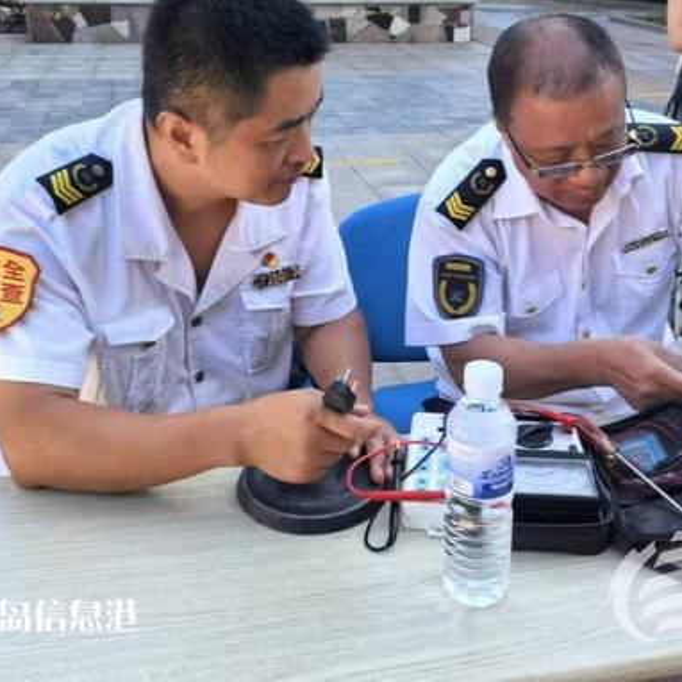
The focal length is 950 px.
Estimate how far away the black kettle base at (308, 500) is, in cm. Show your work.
Opposite edges: (246, 513), (378, 504)
Real size ≈ 17.4 cm
Size in the image = sqrt((378 - 246)^2 + (513 - 504)^2) = 132 px
Depth = focal length * real size / size in the image = 950 * 17.4 / 132 = 125.2 cm
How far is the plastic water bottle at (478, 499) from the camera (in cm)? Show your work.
Opposite edges: (482, 360), (478, 608)
Real size ≈ 28.3 cm
Size in the image = sqrt((482 - 478)^2 + (608 - 360)^2) = 248 px
Depth = focal length * real size / size in the image = 950 * 28.3 / 248 = 108.4 cm
